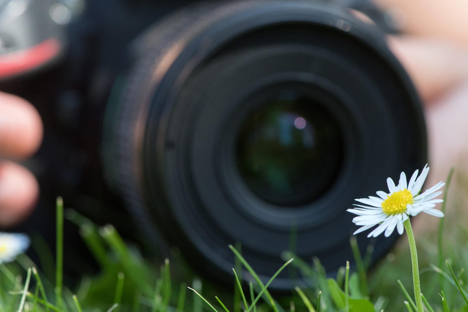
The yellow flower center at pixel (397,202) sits 5 in from the camera.
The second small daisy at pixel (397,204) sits 5 in from the camera.
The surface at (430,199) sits 5 in from the camera.
